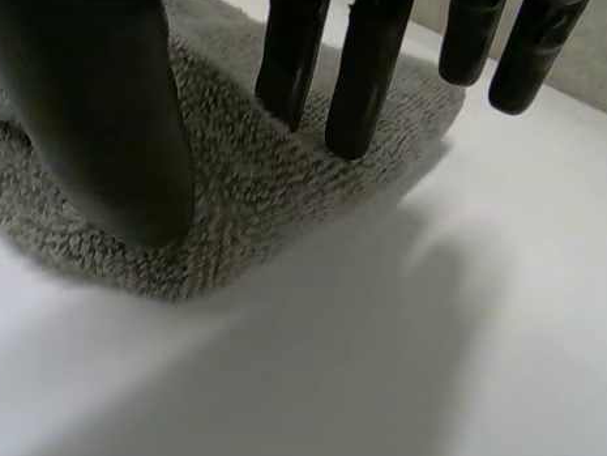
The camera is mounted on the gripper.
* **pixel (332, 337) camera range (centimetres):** 22.0
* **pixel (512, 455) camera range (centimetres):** 20.2
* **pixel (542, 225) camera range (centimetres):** 32.8
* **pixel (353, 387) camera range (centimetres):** 20.5
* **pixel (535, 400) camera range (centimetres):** 22.6
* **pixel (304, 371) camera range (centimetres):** 20.4
